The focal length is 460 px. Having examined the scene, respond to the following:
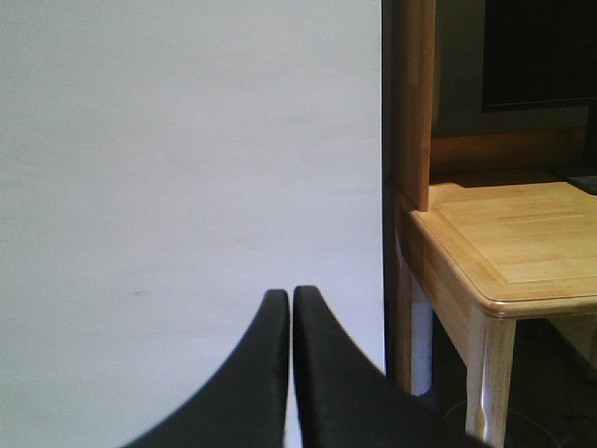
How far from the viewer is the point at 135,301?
34.62 inches

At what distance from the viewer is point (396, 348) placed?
3.531 ft

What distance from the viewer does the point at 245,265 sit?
2.810 feet

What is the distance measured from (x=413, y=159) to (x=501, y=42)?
0.799 ft

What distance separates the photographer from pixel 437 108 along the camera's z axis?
1.004 meters

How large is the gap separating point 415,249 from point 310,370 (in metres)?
0.768

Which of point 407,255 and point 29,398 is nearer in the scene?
point 407,255

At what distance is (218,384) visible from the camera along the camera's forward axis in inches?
3.01

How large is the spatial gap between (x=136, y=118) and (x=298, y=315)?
728 millimetres

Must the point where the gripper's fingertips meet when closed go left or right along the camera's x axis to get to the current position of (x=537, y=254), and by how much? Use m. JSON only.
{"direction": "right", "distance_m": 0.338}

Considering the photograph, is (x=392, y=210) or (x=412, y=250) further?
(x=392, y=210)

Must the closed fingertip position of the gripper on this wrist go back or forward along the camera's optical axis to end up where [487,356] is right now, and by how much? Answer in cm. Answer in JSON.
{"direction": "forward", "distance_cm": 46.2}

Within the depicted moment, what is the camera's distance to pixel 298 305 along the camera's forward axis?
0.105 metres

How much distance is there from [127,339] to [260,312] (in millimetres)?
898

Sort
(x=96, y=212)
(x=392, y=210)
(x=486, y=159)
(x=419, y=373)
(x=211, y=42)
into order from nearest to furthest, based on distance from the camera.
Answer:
1. (x=211, y=42)
2. (x=96, y=212)
3. (x=392, y=210)
4. (x=486, y=159)
5. (x=419, y=373)

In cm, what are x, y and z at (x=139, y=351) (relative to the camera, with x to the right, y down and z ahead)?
(-29.8, 28.9, 91.8)

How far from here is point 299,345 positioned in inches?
3.90

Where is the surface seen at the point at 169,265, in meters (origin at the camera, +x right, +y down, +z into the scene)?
(-0.223, 0.112, 0.855)

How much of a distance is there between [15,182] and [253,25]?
1.592 ft

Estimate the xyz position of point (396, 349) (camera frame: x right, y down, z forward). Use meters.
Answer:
(0.245, 0.335, 1.078)

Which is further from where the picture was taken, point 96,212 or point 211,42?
point 96,212

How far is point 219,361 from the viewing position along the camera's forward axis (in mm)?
929

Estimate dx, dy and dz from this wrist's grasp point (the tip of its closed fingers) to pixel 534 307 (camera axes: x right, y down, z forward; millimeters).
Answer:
(280, 88, 417)

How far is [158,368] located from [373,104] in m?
0.658

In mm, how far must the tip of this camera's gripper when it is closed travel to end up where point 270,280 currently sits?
756

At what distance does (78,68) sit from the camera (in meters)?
0.738

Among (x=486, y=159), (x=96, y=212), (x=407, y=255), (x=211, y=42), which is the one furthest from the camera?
(x=486, y=159)
